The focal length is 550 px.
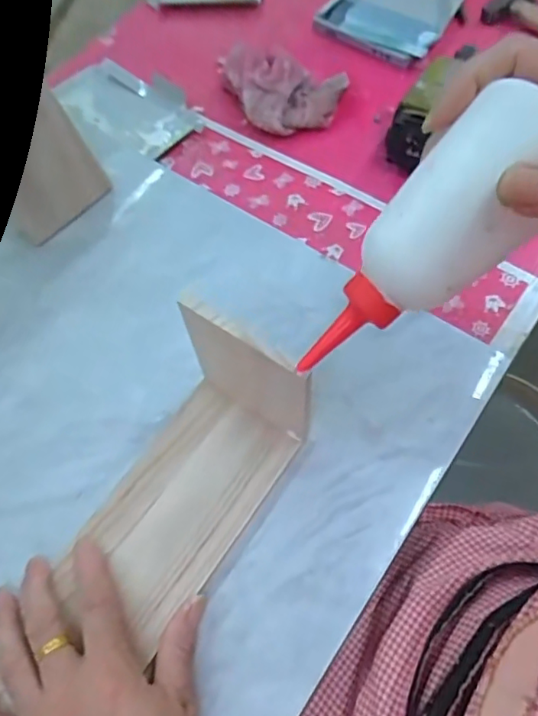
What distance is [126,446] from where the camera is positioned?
397 millimetres

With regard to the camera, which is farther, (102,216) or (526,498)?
(526,498)

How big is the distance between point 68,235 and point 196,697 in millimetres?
371

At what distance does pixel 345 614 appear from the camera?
345 millimetres

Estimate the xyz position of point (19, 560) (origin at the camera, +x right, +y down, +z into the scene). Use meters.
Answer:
(-0.164, 0.133, 0.363)

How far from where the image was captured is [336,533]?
14.37 inches

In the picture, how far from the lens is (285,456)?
385 mm

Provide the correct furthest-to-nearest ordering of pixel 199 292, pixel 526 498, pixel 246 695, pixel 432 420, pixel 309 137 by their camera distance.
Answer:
pixel 526 498, pixel 309 137, pixel 199 292, pixel 432 420, pixel 246 695

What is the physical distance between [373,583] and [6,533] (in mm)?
245

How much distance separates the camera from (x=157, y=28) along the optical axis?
64.4 centimetres

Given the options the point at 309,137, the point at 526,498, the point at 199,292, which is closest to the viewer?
the point at 199,292

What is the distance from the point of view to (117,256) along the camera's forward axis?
0.470 meters

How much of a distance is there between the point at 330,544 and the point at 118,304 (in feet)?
0.825

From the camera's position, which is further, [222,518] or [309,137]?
[309,137]

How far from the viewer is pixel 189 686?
1.026ft

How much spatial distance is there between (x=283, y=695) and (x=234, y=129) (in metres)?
0.501

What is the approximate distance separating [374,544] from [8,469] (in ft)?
0.851

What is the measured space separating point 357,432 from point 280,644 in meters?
0.146

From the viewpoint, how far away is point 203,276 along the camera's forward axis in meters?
0.460

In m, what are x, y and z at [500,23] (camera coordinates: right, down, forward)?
(0.257, -0.372, 0.612)

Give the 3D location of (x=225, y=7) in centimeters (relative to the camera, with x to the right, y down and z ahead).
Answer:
(-5.1, -41.1, 64.6)

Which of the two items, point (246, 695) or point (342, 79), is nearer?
point (246, 695)

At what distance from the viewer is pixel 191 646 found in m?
0.324
